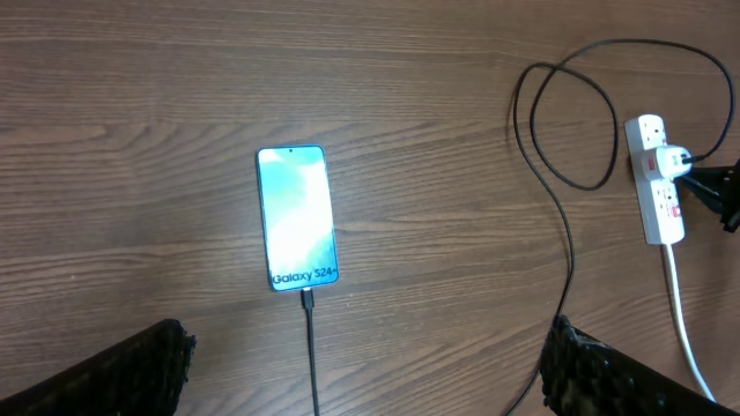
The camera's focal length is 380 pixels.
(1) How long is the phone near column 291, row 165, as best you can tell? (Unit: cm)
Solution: 15
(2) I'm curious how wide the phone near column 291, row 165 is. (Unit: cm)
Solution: 7
